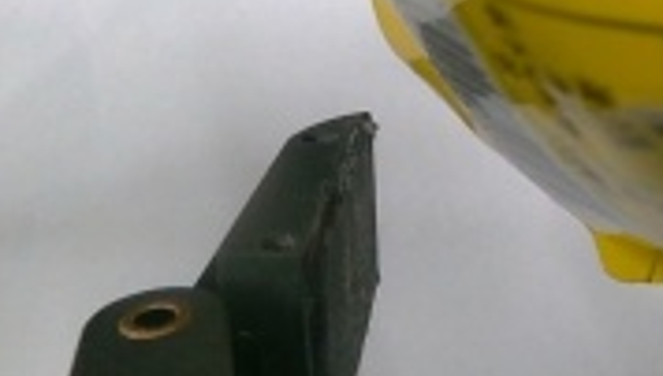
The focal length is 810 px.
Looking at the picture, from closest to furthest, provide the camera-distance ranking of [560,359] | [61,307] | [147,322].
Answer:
1. [147,322]
2. [560,359]
3. [61,307]

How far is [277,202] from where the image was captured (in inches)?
3.42

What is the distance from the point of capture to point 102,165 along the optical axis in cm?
24.4

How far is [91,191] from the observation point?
24.0 cm

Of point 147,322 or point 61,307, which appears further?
point 61,307

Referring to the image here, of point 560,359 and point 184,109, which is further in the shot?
point 184,109

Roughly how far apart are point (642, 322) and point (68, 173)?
0.166 m

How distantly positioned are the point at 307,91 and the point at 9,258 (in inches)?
3.55

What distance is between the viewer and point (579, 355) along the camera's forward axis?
16.0cm

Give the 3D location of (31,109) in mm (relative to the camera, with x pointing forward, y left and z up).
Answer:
(271, 91, 25)

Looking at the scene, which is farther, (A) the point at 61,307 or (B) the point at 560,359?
(A) the point at 61,307

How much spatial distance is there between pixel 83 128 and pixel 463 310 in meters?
0.137

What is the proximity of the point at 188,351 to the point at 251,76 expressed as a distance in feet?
0.594

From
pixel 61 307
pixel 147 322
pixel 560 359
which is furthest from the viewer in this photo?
pixel 61 307

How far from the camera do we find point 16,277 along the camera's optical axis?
0.231 meters

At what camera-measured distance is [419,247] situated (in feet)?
0.622

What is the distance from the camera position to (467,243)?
185mm

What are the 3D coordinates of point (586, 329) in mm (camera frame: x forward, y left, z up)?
(162, -53, -29)

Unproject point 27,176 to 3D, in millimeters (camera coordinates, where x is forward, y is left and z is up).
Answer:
(252, 85, 4)

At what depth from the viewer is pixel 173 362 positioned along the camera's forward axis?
0.069 meters

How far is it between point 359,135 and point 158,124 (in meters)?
0.151

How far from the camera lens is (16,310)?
0.735ft

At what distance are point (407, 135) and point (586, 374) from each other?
8.0cm
